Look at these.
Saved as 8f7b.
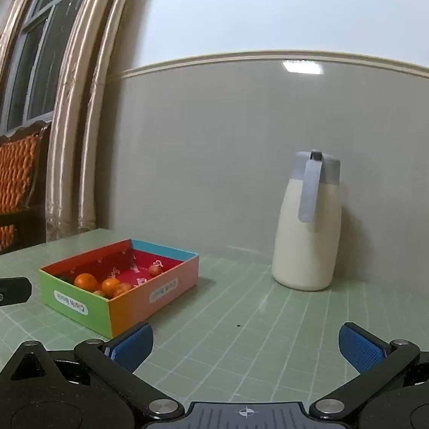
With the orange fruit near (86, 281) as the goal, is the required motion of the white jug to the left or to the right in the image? left
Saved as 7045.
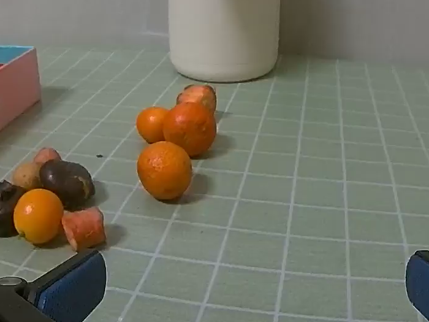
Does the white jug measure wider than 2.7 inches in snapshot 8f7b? yep
